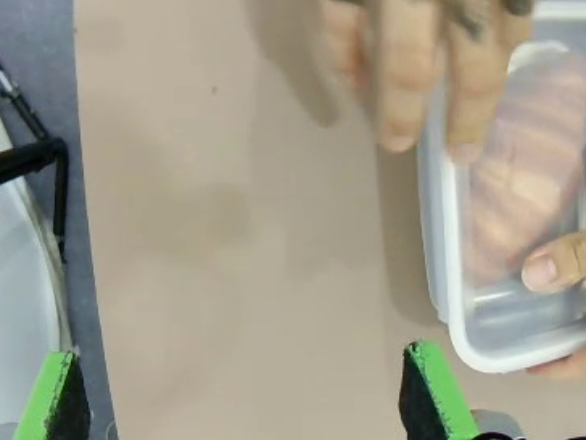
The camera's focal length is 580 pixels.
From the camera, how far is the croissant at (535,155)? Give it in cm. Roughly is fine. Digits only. 30
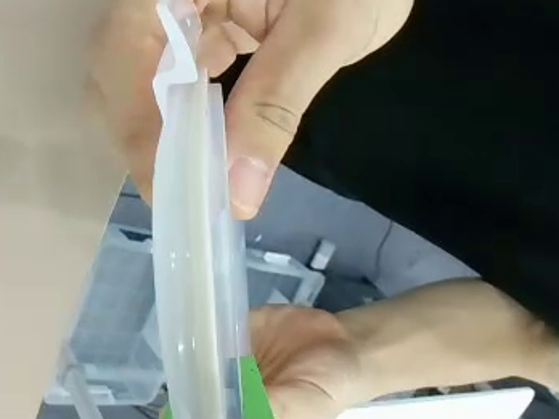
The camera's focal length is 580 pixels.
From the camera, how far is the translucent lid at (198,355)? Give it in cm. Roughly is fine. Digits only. 11
